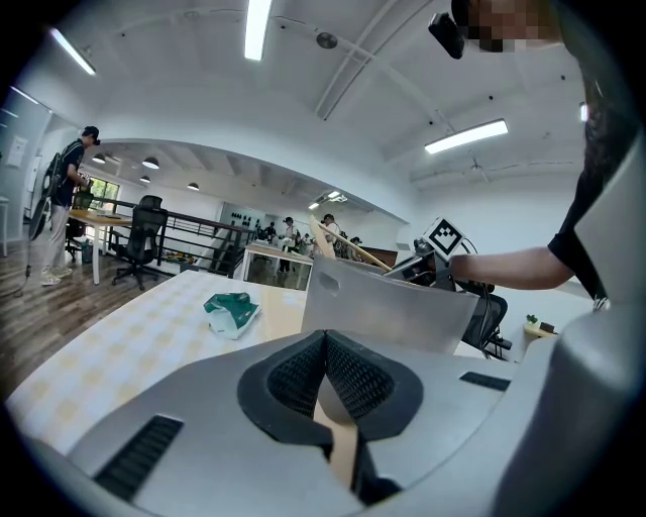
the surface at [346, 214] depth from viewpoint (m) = 6.5
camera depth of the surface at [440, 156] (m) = 2.4
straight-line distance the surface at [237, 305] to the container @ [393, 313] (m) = 0.4
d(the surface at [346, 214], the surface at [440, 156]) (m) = 4.3
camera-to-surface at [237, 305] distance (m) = 0.4
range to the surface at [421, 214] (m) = 3.5
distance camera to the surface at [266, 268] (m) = 4.8
